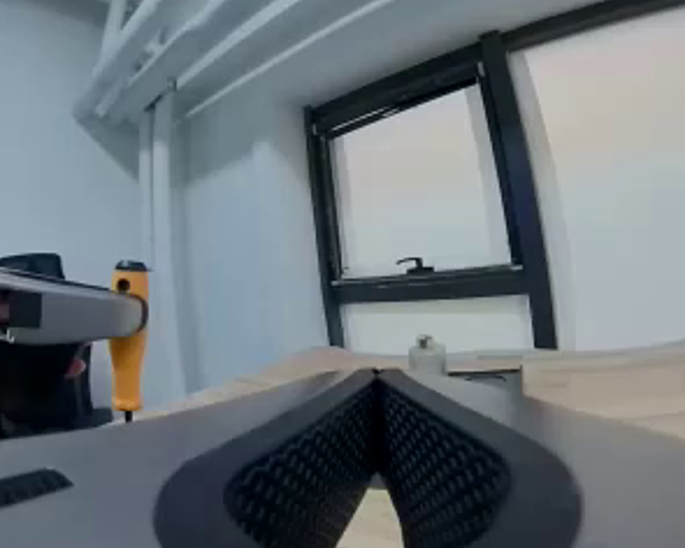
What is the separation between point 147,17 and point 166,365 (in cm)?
148.8

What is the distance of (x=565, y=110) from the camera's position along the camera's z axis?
906 mm

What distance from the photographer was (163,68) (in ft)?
4.07

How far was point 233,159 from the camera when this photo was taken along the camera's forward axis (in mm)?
1455

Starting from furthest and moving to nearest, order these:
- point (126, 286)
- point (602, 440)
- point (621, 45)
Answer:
point (621, 45), point (126, 286), point (602, 440)

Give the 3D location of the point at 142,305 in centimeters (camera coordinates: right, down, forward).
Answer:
(-12.9, 2.4, 22.0)

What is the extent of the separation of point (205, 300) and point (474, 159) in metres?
1.36

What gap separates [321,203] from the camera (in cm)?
147.1

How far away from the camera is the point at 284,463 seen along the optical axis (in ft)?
0.26

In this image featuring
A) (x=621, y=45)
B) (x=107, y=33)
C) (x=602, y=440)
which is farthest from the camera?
(x=107, y=33)

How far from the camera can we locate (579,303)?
99.0 centimetres

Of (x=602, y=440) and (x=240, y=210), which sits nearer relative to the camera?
(x=602, y=440)

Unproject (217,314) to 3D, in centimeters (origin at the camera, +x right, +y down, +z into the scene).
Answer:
(-58.1, 19.9, 164.8)

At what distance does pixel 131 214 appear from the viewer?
68.15 inches

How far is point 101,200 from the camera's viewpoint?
5.317 ft

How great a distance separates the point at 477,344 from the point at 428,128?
2.662ft

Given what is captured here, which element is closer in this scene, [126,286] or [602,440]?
[602,440]

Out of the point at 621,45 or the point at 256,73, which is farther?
the point at 256,73

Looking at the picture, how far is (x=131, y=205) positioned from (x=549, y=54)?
2037mm

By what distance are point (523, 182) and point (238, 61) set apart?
126.3 cm

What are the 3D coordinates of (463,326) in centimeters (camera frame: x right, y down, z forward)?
(42.2, 19.6, 121.9)

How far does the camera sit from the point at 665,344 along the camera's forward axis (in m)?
0.60

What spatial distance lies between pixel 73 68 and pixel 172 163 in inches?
30.73
